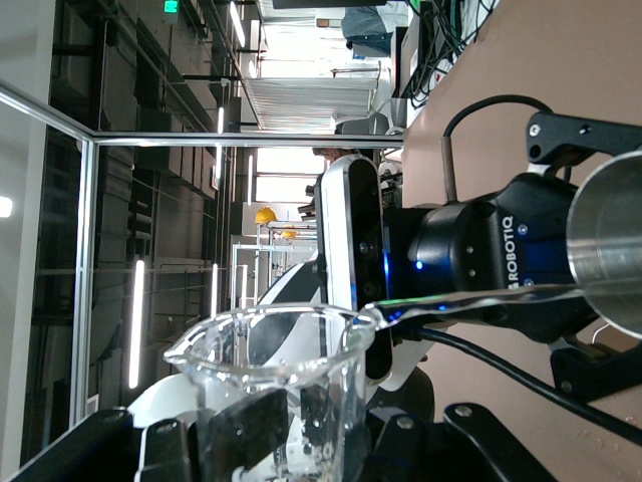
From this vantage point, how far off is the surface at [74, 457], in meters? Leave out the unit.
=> 0.087
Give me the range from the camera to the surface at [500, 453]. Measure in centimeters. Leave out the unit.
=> 8.8
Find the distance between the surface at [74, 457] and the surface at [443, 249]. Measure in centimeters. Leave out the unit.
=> 19.6
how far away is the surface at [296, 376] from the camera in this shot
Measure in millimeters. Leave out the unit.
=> 95
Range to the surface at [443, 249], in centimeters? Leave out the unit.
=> 22.9
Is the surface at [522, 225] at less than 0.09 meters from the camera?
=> No
